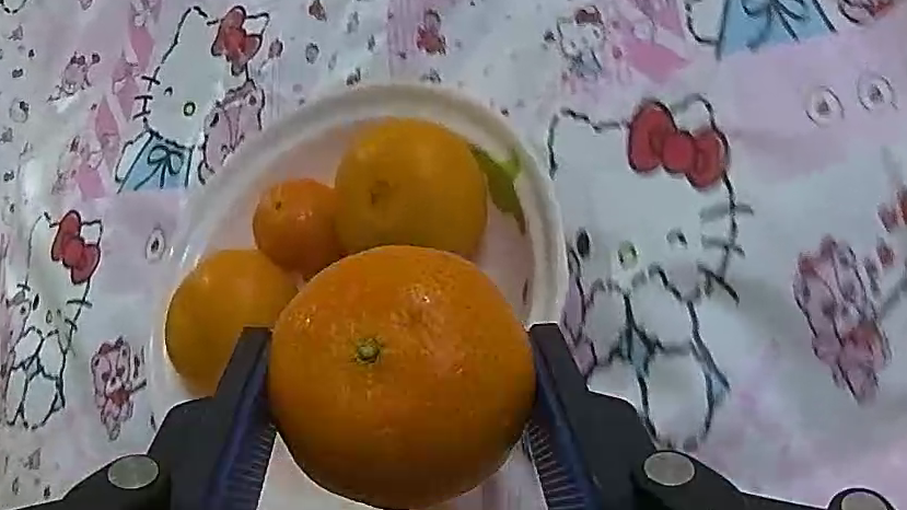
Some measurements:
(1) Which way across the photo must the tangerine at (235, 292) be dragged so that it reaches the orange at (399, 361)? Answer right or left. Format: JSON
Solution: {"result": "right"}
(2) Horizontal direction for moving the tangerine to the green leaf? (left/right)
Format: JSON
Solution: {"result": "right"}
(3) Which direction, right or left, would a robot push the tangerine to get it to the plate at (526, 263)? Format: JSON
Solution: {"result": "right"}
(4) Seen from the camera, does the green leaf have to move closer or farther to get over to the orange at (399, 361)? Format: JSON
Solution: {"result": "closer"}
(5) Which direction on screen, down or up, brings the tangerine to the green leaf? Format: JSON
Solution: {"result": "up"}
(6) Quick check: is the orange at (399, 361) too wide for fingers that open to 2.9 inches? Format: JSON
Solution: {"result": false}
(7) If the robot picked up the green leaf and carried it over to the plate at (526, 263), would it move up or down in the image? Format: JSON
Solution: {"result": "down"}
